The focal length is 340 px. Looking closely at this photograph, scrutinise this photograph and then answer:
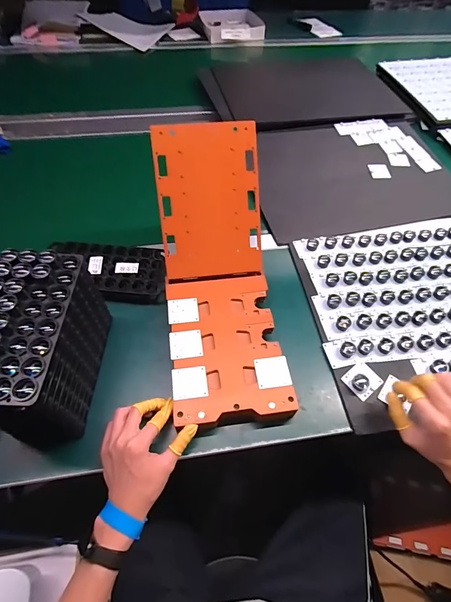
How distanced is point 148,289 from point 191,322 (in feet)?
0.331

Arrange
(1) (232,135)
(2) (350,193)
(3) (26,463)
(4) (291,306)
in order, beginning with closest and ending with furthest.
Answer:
1. (3) (26,463)
2. (1) (232,135)
3. (4) (291,306)
4. (2) (350,193)

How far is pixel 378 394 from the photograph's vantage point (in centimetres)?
49.9

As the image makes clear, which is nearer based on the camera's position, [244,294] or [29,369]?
[29,369]

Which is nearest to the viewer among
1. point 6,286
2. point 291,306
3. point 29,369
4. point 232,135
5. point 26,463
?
point 29,369

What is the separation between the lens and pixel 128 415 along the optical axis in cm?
44.0

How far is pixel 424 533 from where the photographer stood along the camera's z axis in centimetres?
80.6

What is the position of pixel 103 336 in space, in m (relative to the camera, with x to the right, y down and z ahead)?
(-0.193, 0.055, 0.529)

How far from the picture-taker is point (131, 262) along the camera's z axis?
0.588 m

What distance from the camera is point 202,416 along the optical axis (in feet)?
1.466

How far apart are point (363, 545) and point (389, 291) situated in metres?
0.443

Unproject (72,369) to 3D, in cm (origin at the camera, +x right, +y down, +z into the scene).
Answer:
(-19.2, 8.5, 42.1)

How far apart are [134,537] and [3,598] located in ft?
0.723

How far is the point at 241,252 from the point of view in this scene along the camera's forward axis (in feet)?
1.851

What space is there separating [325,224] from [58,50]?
1.051 m

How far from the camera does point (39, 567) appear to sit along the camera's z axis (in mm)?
509

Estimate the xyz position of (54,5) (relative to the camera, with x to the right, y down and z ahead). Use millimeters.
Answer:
(-540, -930, 1063)

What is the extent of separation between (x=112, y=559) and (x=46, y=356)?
0.792ft

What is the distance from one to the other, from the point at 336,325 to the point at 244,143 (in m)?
0.325

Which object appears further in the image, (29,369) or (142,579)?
(142,579)

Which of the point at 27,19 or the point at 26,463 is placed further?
the point at 27,19

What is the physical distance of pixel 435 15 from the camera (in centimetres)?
189.3

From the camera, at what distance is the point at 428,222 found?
2.270ft
